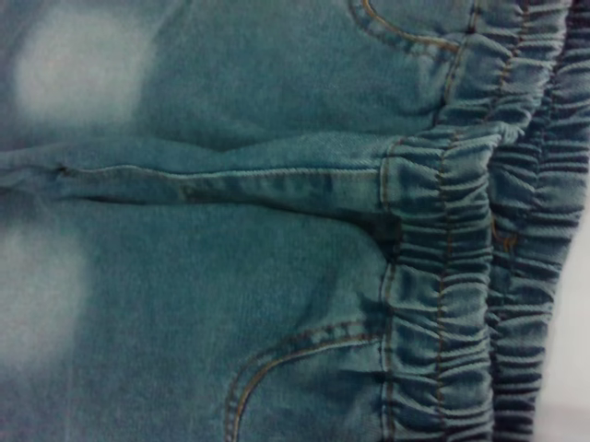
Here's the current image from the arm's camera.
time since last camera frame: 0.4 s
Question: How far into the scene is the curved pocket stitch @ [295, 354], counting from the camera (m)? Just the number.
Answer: 0.240

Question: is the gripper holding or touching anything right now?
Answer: no gripper is visible in the photo, so i can't see it holding or touching anything.

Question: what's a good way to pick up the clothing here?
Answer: pinch a fold of the gathered waistband

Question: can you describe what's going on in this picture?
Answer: a blue denim garment with a gathered elastic waistband is lying sideways, with the waistband toward the right. it has brown stitching, curved pocket edges and two faded pale patches on the left. a bit of a plain pale surface shows at the right edge.

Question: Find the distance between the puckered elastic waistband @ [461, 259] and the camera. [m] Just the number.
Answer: 0.218

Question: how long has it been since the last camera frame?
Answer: it's been 0.4 s since the last camera frame.

